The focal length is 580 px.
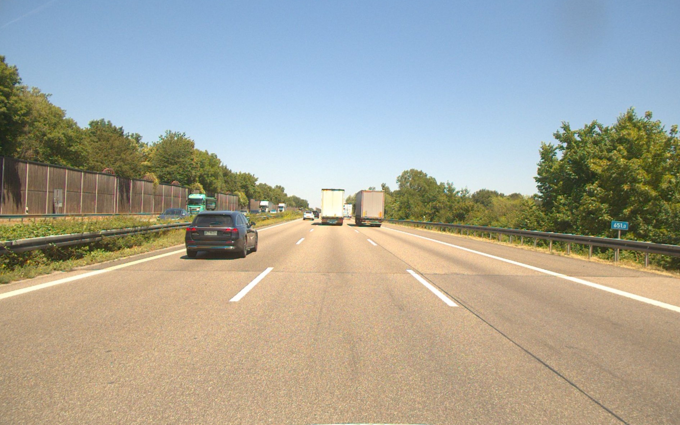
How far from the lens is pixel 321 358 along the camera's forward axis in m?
6.15

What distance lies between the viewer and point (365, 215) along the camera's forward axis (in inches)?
2543

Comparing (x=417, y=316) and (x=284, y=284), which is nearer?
(x=417, y=316)

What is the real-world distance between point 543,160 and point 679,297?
27029 mm

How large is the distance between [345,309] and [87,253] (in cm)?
1127

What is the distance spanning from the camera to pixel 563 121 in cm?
3916

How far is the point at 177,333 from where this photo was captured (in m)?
7.30

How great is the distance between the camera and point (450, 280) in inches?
518

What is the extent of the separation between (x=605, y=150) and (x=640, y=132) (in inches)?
283

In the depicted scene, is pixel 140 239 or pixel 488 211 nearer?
pixel 140 239

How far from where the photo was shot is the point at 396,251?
874 inches

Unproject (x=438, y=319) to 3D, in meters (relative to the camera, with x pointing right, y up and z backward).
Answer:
(1.43, -1.49, -8.46)

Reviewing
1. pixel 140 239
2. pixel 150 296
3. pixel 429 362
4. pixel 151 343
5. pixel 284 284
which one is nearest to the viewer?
pixel 429 362

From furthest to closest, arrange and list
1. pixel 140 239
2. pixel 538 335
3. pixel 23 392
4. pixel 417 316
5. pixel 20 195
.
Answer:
pixel 20 195 → pixel 140 239 → pixel 417 316 → pixel 538 335 → pixel 23 392

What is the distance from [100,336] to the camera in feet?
22.9

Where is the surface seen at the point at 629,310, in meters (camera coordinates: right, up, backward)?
(4.67, -1.52, -9.37)

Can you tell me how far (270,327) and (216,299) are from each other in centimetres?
246

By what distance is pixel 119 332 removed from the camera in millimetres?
7317

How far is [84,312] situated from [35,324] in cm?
99

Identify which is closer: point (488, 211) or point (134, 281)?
point (134, 281)

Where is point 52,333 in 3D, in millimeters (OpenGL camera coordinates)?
(-3507, -1403, -7137)

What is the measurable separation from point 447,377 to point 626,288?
328 inches

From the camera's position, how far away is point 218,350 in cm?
642
